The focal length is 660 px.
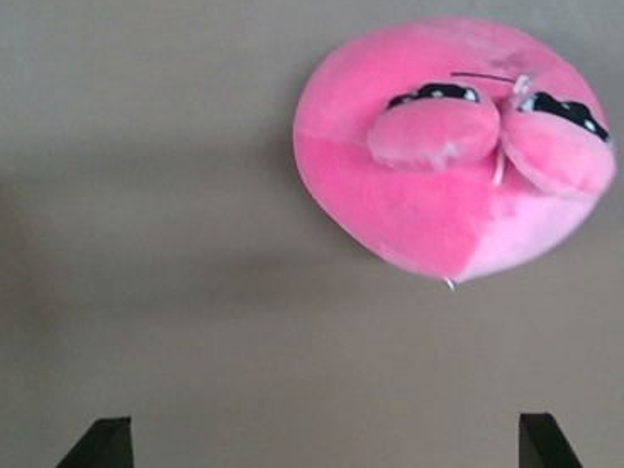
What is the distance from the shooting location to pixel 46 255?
507 mm

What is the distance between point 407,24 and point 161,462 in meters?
0.385

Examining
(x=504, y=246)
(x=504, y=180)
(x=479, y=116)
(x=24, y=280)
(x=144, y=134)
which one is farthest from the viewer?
(x=24, y=280)

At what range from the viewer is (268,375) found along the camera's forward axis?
51.4 cm

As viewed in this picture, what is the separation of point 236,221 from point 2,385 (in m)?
0.228

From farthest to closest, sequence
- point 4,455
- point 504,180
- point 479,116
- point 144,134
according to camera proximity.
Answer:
point 4,455 → point 144,134 → point 504,180 → point 479,116

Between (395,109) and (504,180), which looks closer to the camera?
(395,109)

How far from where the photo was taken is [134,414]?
1.745ft

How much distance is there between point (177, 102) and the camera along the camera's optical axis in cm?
47.1

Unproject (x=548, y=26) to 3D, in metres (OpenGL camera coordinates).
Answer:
(0.164, 0.144, -0.432)

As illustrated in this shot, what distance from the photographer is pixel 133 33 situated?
1.516 ft

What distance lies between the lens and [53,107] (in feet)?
1.576

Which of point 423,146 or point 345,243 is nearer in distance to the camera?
point 423,146

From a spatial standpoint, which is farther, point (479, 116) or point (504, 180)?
point (504, 180)

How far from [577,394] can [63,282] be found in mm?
398

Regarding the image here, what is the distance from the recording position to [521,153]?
0.934 ft

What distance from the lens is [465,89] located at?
294mm

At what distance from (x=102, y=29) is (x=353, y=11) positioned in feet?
0.579

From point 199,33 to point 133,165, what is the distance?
0.107 m

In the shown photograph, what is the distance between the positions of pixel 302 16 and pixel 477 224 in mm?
207

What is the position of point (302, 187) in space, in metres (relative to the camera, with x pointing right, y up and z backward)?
(-0.006, 0.034, -0.477)

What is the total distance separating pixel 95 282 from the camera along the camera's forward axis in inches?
20.04

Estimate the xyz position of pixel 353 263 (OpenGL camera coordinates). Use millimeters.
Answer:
(31, -21, -487)
